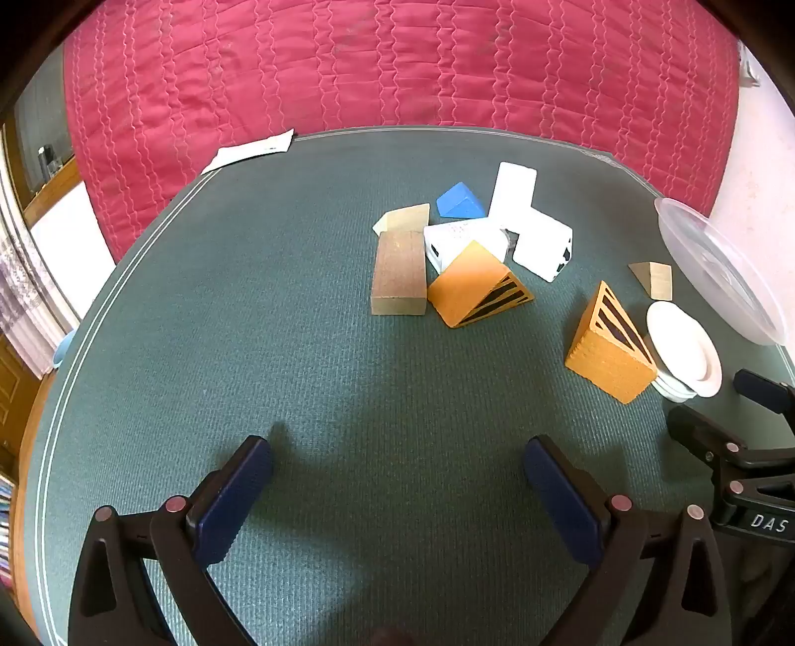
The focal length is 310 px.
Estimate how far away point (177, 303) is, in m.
0.171
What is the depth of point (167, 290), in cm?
18.1
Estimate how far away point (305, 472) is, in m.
0.107
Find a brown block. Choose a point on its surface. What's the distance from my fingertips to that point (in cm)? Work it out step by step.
Where the fingertips would meet: pixel (399, 429), depth ≈ 13.1 cm
Brown block: pixel (398, 277), depth ≈ 15.1 cm
Ahead = object depth − fingertip depth = 15.1 − 13.1 = 2.0 cm
Right of the fingertips ≈ 0.0 cm
Down from the fingertips ≈ -7.1 cm
Distance = √(ahead² + right² + down²) = √(2.0² + 0.0² + (-7.1)²) = 7.4 cm
